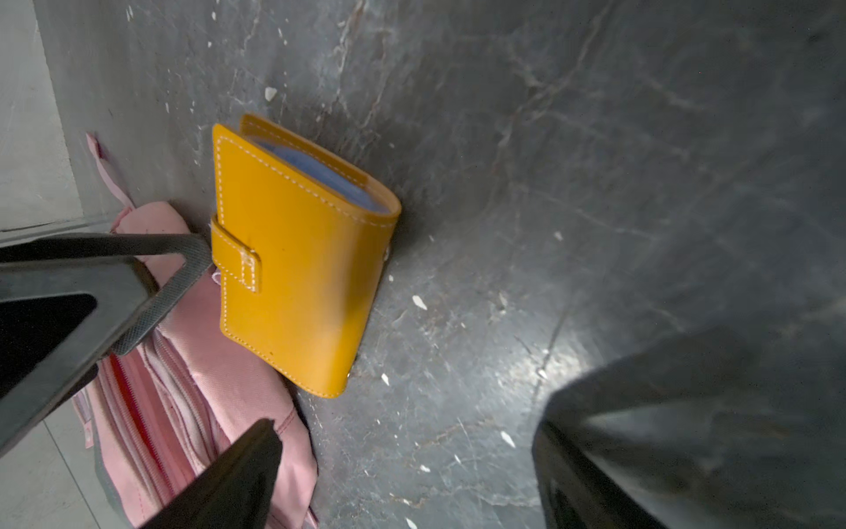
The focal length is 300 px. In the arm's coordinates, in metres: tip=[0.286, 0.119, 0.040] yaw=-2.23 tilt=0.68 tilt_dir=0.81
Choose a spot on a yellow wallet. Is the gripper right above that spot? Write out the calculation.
Yellow wallet: at (304, 223)
Spot straight below the gripper: (451, 376)
Offset right in the picture ≈ -0.046 m
Offset up in the picture ≈ 0.055 m
Picture right, in the arm's axes = (cos(yaw), sin(yaw)) = (cos(-2.23), sin(-2.23)) = (-0.612, -0.790)
Picture up, in the arm's axes = (-sin(yaw), cos(yaw)) = (0.790, -0.612)
Move = offset right × picture right + offset up × picture up = -0.046 × (-0.612, -0.790) + 0.055 × (0.790, -0.612) = (0.072, 0.003) m
Target = tip + move = (0.286, 0.119) + (0.072, 0.003) = (0.358, 0.122) m
Distance to move = √(0.072² + 0.003²) = 0.072 m
Lined up (within 0.02 m)? 0.072 ≥ 0.02, so no
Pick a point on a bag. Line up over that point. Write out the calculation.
Bag: at (172, 399)
Spot straight below the gripper: (451, 376)
Offset right in the picture ≈ -0.159 m
Offset up in the picture ≈ -0.064 m
Picture right, in the arm's axes = (cos(yaw), sin(yaw)) = (cos(-2.23), sin(-2.23)) = (-0.612, -0.790)
Picture up, in the arm's axes = (-sin(yaw), cos(yaw)) = (0.790, -0.612)
Move = offset right × picture right + offset up × picture up = -0.159 × (-0.612, -0.790) + (-0.064) × (0.790, -0.612) = (0.047, 0.165) m
Target = tip + move = (0.286, 0.119) + (0.047, 0.165) = (0.333, 0.284) m
Distance to move = √(0.047² + 0.165²) = 0.172 m
Lined up already (within 0.02 m)? 0.172 ≥ 0.02, so no
